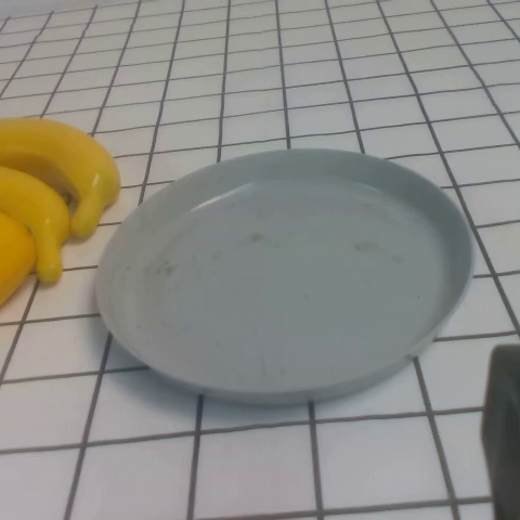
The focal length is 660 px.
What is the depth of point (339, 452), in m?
0.268
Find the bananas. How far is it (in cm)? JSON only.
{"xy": [41, 152], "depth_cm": 42.7}
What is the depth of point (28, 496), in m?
0.269
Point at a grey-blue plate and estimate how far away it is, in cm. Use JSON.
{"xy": [281, 270], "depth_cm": 35.4}
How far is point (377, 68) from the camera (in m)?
0.530
